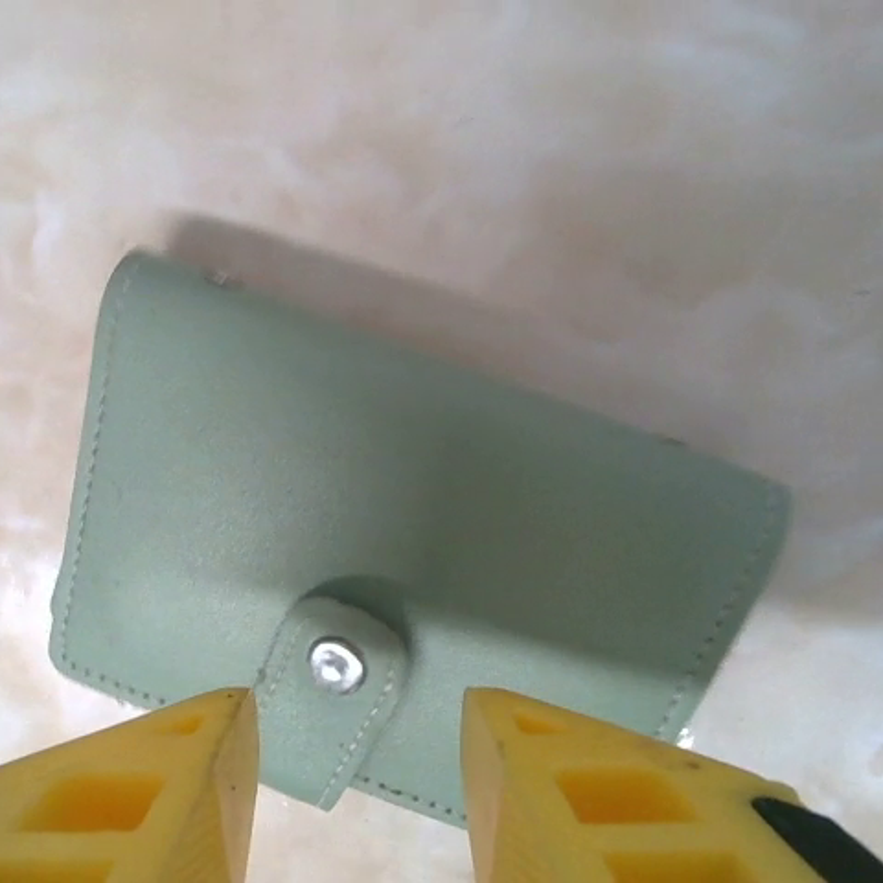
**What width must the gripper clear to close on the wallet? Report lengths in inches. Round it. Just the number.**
4

